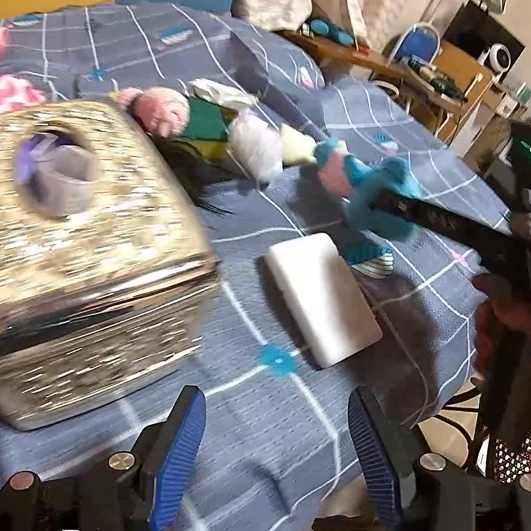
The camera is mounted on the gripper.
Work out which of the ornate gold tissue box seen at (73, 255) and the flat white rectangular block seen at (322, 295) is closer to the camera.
The ornate gold tissue box.
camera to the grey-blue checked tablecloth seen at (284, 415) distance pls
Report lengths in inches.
About 8.3 in.
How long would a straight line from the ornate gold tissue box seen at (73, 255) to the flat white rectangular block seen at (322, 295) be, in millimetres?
About 179 mm.
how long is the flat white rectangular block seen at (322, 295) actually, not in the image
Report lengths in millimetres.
About 96 mm.
